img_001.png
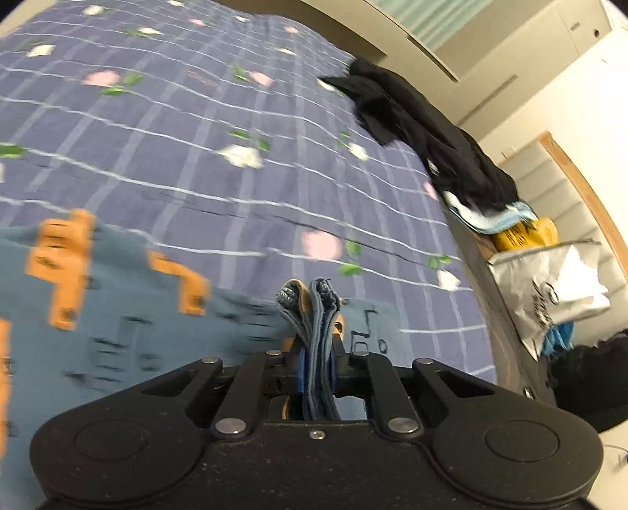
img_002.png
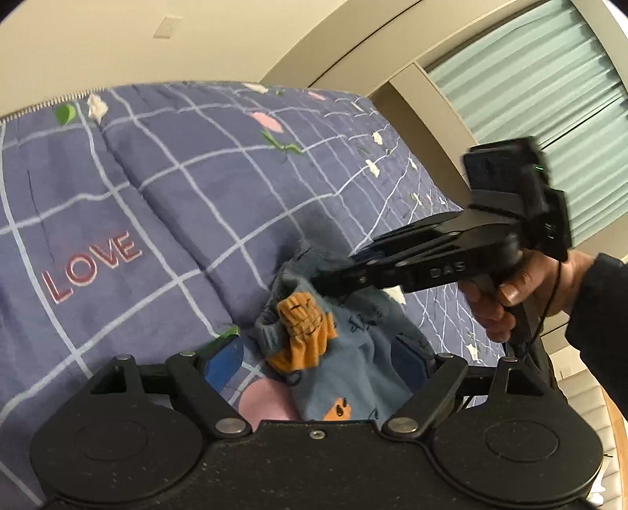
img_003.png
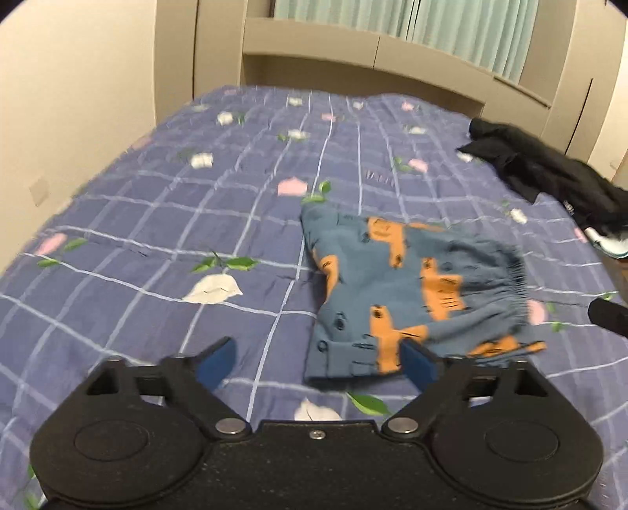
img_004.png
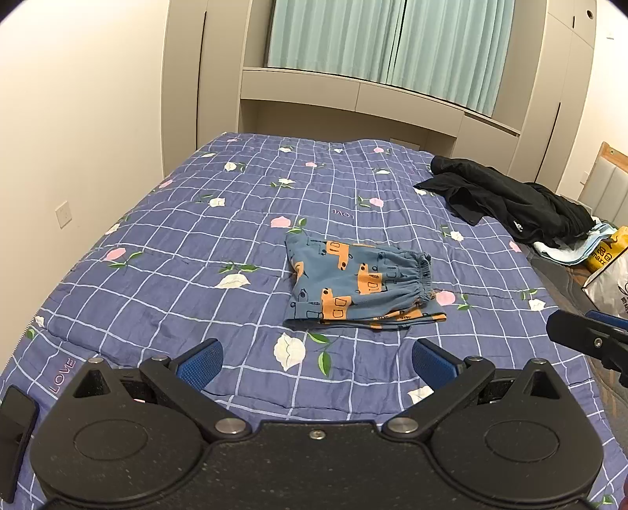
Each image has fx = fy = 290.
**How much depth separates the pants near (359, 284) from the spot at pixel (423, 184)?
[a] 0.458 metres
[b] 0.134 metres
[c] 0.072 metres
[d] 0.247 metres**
[a] 0.458 metres

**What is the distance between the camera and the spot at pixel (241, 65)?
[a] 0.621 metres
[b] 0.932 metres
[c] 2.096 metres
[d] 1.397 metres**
[d] 1.397 metres

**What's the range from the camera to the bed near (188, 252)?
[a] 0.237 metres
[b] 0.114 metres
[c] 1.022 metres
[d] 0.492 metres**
[d] 0.492 metres

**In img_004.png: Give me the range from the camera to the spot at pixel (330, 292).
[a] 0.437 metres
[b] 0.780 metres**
[a] 0.437 metres

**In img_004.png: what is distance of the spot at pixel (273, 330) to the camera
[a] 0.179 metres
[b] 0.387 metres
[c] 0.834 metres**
[b] 0.387 metres

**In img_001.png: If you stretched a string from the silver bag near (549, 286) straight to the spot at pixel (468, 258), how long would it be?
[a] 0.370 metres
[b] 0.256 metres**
[b] 0.256 metres

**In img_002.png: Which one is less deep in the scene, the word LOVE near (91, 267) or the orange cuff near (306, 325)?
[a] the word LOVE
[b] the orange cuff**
[a] the word LOVE

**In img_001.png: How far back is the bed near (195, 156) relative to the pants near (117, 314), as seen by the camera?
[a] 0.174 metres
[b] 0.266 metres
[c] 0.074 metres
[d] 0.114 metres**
[d] 0.114 metres

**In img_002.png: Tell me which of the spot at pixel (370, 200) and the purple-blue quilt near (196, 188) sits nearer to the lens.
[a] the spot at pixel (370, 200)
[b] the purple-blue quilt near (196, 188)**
[b] the purple-blue quilt near (196, 188)

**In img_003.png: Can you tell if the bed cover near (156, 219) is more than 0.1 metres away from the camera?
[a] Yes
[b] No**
[a] Yes

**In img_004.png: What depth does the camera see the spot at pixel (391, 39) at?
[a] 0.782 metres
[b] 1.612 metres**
[b] 1.612 metres

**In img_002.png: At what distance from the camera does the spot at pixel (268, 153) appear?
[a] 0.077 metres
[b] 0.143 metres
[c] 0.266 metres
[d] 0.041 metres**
[c] 0.266 metres

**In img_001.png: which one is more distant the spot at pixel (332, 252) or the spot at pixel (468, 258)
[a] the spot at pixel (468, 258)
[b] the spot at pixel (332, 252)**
[a] the spot at pixel (468, 258)

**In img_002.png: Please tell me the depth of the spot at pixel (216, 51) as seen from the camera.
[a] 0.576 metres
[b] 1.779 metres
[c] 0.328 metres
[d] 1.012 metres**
[d] 1.012 metres

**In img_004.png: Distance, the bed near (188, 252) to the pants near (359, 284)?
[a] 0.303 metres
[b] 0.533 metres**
[a] 0.303 metres

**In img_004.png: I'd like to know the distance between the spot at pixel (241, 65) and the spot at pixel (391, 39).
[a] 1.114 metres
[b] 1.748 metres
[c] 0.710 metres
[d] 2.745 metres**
[a] 1.114 metres

